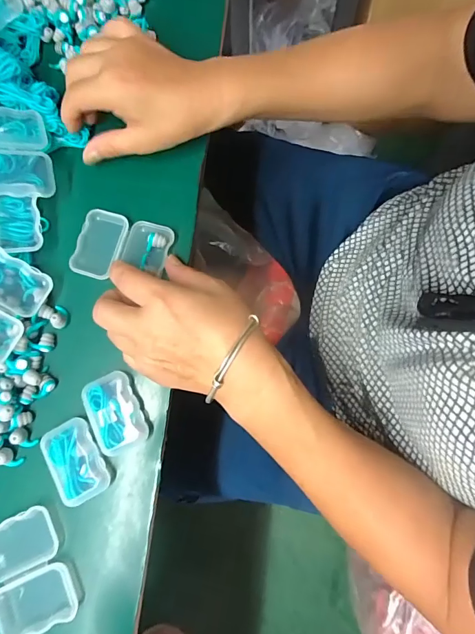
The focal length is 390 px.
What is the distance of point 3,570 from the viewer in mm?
271

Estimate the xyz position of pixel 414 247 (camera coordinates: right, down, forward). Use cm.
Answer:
(14.1, -5.7, 32.6)

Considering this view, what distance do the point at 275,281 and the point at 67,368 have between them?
33.0cm

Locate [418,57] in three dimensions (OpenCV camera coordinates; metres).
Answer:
(0.136, -0.196, 0.298)

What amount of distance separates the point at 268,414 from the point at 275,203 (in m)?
0.309

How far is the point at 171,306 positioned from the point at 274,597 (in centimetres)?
99.0

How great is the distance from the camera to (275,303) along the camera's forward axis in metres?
0.557

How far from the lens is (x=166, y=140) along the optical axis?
11.51 inches

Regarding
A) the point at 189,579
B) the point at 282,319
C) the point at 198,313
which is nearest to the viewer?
the point at 198,313

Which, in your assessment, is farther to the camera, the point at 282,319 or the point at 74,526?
the point at 282,319

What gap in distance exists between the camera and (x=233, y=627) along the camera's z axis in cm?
94.1

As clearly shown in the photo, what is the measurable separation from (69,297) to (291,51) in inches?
9.99

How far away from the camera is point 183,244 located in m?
0.314

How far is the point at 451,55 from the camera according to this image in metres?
0.296

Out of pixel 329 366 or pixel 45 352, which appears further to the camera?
pixel 329 366

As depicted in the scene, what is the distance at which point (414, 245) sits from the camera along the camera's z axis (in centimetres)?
32.6

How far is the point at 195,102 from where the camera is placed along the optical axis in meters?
0.277

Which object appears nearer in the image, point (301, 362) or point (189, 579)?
point (301, 362)

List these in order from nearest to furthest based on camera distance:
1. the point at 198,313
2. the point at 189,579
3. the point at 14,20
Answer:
1. the point at 198,313
2. the point at 14,20
3. the point at 189,579

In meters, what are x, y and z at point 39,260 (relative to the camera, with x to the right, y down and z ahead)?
(-0.164, -0.047, 0.312)

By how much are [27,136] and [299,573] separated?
1062 millimetres

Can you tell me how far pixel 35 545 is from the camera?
0.277 metres

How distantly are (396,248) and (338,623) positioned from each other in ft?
3.153
